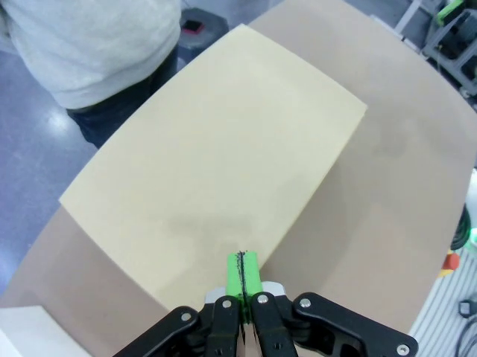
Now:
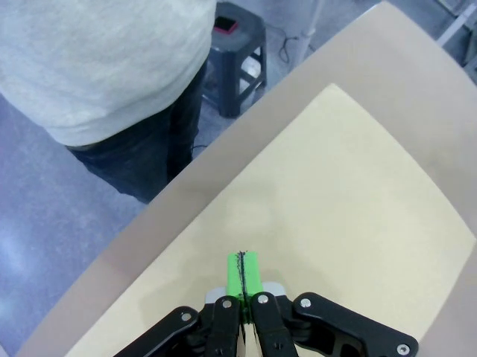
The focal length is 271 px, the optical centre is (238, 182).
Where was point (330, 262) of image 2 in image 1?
[240, 109]
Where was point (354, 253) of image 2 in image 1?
[256, 105]
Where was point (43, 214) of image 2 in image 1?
[39, 212]
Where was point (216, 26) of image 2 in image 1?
[185, 27]
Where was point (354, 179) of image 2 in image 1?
[253, 68]
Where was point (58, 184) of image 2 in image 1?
[52, 182]
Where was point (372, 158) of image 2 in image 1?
[266, 58]
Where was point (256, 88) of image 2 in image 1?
hidden
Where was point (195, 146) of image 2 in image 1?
hidden
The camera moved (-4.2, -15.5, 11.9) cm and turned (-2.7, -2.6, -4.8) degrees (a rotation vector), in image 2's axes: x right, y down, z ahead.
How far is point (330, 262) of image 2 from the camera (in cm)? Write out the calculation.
Same point in image 1: (240, 109)
Lens distortion: too large to triangulate
Depth: about 18.0 cm
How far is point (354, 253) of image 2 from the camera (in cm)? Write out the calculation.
Same point in image 1: (256, 105)
Lens distortion: too large to triangulate
Depth: about 18.2 cm
